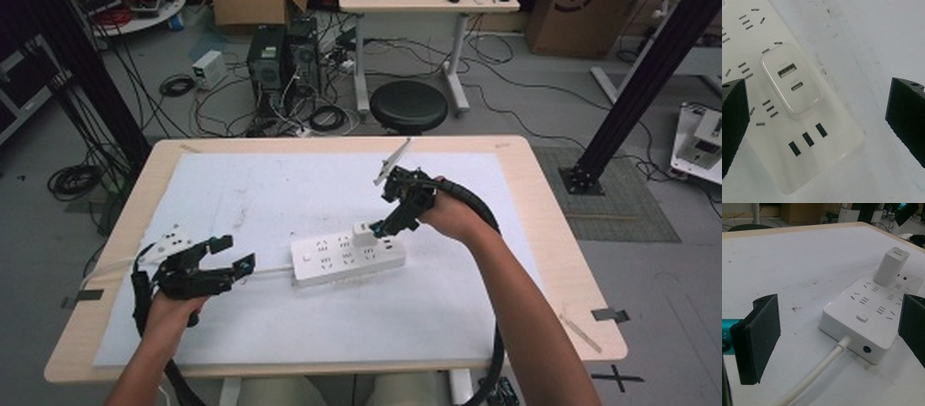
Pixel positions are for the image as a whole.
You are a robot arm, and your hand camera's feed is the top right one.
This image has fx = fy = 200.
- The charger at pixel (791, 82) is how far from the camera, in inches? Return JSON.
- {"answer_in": 7.0}
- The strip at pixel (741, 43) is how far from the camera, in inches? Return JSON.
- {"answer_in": 7.0}
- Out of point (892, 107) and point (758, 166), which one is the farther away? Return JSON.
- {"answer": "point (758, 166)"}
